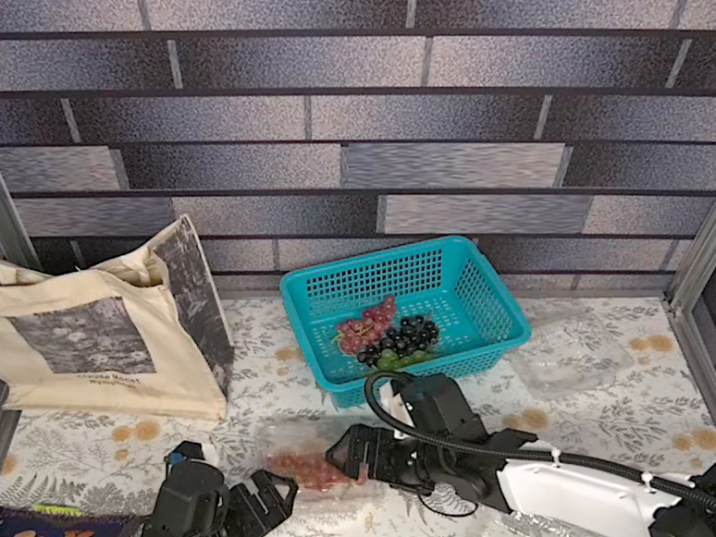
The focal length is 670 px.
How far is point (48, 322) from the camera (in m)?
0.917
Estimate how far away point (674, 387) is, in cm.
111.0
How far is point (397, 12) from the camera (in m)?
0.899
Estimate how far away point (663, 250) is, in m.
1.213
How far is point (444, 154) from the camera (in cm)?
106.5
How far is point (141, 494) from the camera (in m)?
0.982
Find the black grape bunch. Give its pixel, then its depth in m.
(412, 333), 1.133 m
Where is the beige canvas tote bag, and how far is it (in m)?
(147, 331), 0.949 m
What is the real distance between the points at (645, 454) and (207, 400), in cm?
68.2
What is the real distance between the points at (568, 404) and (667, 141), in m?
0.437
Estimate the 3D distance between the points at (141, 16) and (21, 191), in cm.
37.4
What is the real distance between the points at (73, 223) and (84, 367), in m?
0.286
